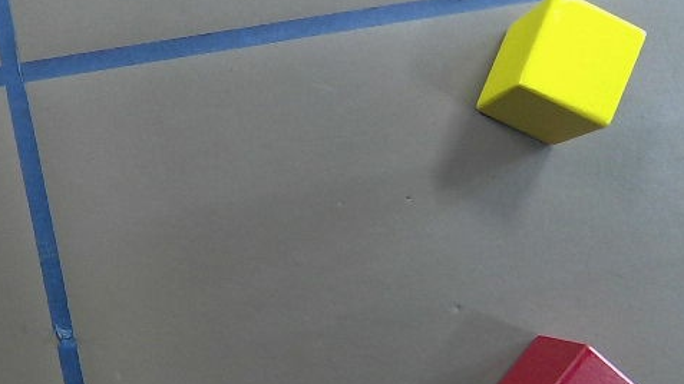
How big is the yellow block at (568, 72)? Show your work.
Physical span ≈ 6.6 cm
Endpoints: (502, 42), (620, 97)
Span in the image = √((620 − 502)² + (97 − 42)²) = 130 px
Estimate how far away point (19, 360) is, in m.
0.339
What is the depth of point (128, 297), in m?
0.343
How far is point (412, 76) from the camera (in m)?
0.351
